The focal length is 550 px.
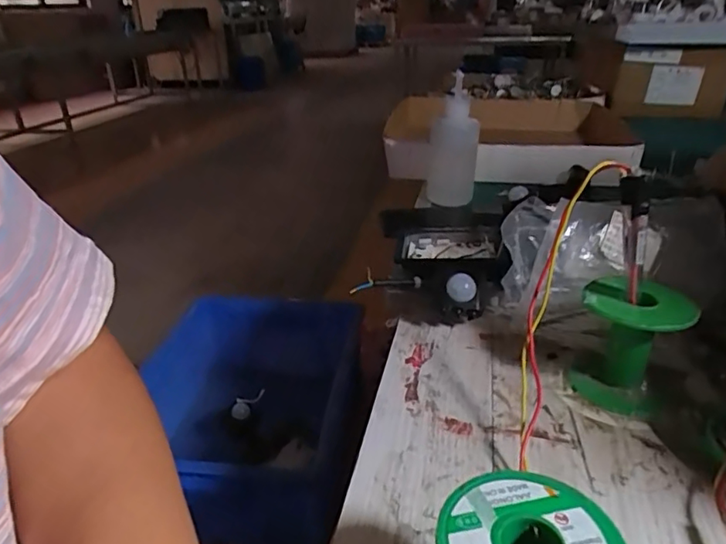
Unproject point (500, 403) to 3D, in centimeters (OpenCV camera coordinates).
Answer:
(9.5, 9.1, 38.0)

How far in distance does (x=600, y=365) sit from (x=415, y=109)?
731 millimetres

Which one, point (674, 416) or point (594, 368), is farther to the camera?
point (594, 368)

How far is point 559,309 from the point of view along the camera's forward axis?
0.44 meters

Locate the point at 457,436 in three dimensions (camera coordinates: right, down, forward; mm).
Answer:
(60, 105, 351)

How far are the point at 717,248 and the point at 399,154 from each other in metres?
0.47

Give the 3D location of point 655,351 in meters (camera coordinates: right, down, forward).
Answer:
(0.217, 0.059, 0.408)

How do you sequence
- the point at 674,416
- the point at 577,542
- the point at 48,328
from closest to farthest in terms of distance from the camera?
1. the point at 577,542
2. the point at 48,328
3. the point at 674,416

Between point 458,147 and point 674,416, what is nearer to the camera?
point 674,416

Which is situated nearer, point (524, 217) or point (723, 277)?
point (723, 277)

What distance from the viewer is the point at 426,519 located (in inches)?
11.62

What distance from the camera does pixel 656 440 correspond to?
1.118ft

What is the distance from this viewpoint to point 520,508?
216mm

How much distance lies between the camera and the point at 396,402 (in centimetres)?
38.1

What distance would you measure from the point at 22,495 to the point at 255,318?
0.57 metres

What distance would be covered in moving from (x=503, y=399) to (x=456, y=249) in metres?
0.20

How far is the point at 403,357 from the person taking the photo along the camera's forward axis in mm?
430

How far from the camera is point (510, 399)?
381 mm

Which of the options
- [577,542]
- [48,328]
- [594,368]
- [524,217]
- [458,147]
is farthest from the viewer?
[458,147]

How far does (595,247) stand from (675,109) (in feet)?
2.75

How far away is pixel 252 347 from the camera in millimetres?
800

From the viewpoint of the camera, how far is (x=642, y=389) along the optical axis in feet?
1.23

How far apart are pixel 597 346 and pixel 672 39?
91.0 centimetres
